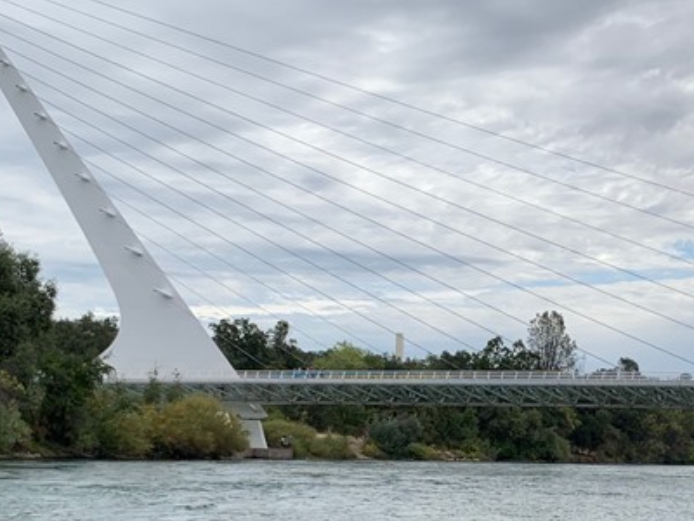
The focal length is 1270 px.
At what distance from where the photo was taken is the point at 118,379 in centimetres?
7776

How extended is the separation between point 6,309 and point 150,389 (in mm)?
13930

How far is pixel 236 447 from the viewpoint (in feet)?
251

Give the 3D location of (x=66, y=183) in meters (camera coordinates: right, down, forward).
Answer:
(-16.94, -4.53, 81.00)

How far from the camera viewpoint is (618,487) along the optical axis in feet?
192

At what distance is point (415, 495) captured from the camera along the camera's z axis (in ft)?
149

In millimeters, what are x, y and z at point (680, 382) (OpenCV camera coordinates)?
(20876, 7597, 77682)

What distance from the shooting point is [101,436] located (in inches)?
2626

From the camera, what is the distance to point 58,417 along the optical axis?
66.0 meters

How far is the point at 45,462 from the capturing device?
59193 mm

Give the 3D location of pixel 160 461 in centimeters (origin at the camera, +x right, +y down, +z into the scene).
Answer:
(-989, 1075, 6858)

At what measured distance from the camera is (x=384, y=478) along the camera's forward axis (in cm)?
5820

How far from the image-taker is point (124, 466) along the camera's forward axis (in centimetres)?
5866
